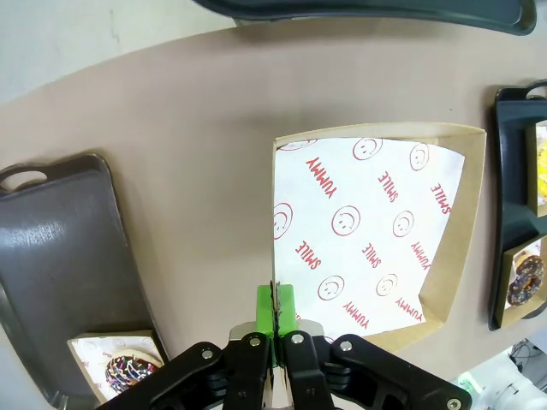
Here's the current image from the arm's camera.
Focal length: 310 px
please estimate depth for point (392,104)
a. 16.7 cm b. 33.2 cm c. 11.9 cm d. 23.6 cm
Answer: b.
Based on this photo, what's the distance between point (89,339) and point (22,248)?
a. 6.6 cm b. 10.1 cm c. 15.4 cm d. 4.3 cm
Answer: c.
Camera distance of point (22,248)?
a. 15.6 cm b. 7.6 cm c. 32.0 cm d. 65.8 cm
Answer: c.
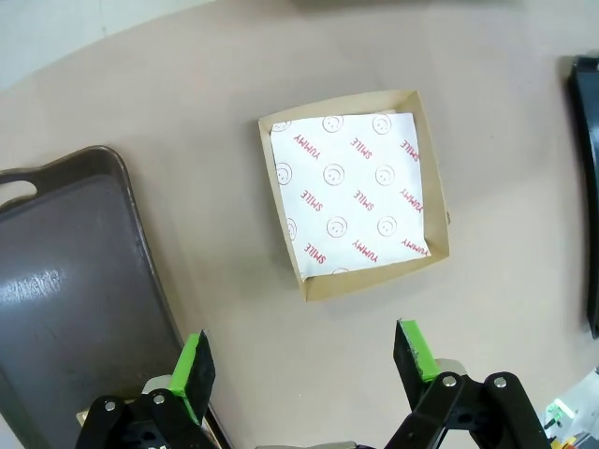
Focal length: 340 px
please estimate depth for point (524,342)
a. 91.6 cm b. 55.4 cm c. 33.5 cm
Answer: c.
Based on this photo, what's the distance between point (524,342) and point (508,194)?
a. 19.0 cm b. 54.4 cm c. 32.1 cm d. 92.0 cm
Answer: a.
Camera distance of point (349,140)?
a. 52.4 cm b. 26.8 cm
Answer: b.
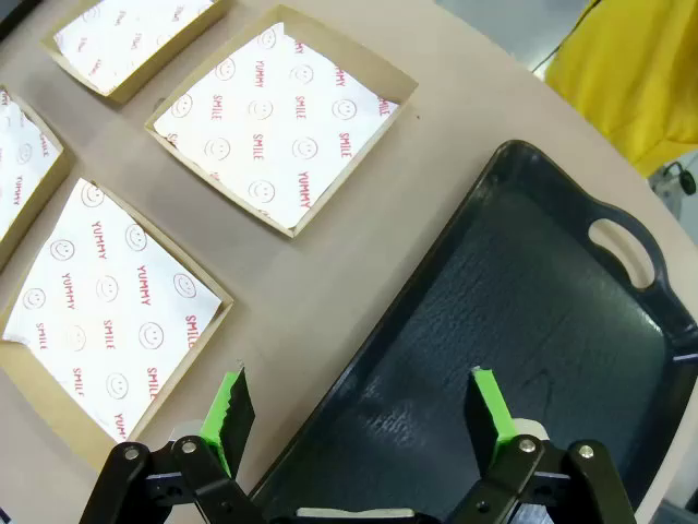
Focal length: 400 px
please estimate depth for point (520,229)
a. 55.4 cm b. 111.2 cm c. 27.6 cm d. 13.8 cm
Answer: c.
Based on this photo, what's the distance between point (148,90) and point (536,388)?
a. 37.0 cm b. 72.6 cm c. 18.9 cm
Answer: a.
Camera distance of point (478,112)?
a. 29.3 cm b. 57.9 cm c. 114.4 cm
Answer: a.
